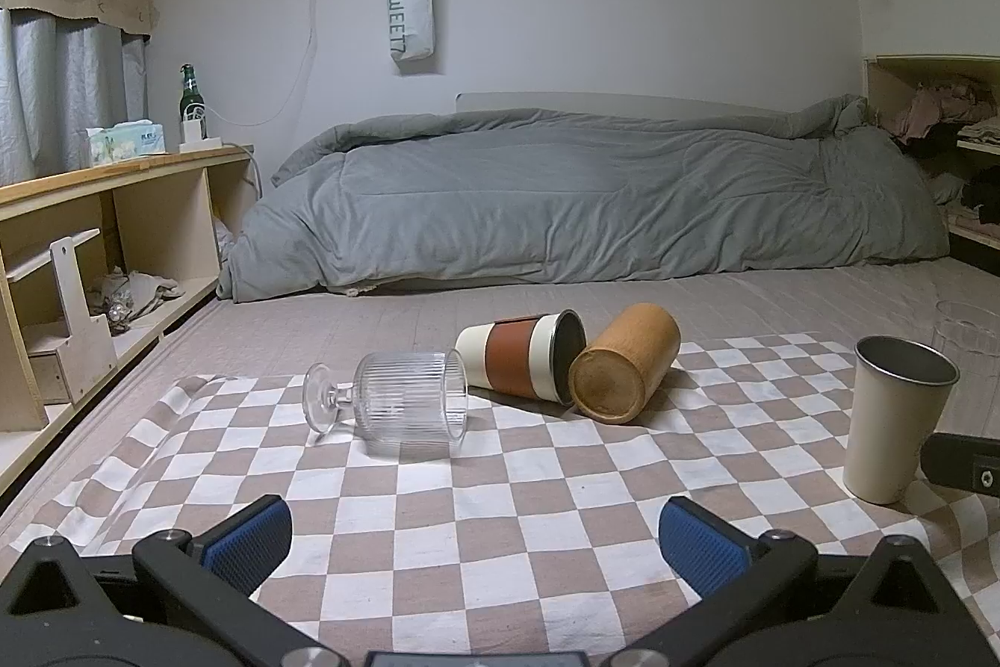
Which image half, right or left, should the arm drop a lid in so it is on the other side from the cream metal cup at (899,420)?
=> Left
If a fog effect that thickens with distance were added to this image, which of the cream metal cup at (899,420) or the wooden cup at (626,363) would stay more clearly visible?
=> The cream metal cup
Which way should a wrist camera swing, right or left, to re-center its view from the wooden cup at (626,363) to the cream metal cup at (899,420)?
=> Right
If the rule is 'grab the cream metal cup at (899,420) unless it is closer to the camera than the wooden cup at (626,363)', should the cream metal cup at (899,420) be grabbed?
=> No
